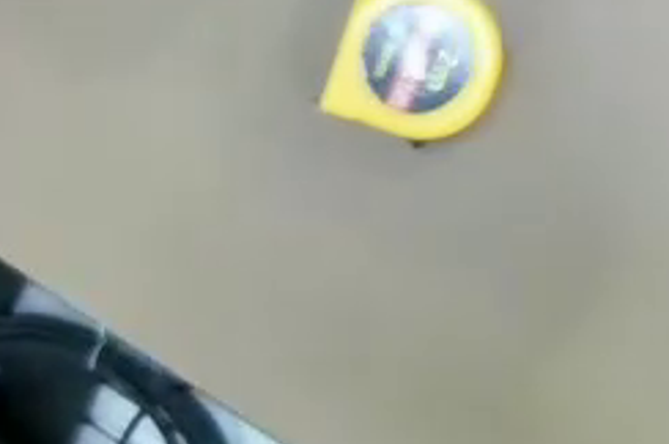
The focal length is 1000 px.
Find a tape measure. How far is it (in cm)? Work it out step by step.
Position in the image: (418, 69)
Opposite edges: (348, 27), (498, 79)
Size in the image = sqrt((498 - 348)^2 + (79 - 27)^2) = 159 px
Physical size ≈ 5.6 cm
Depth = focal length * physical size / size in the image = 1000 * 5.6 / 159 = 35.2 cm
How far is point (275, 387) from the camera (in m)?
0.393
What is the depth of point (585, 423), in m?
0.373
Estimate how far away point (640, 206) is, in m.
0.361
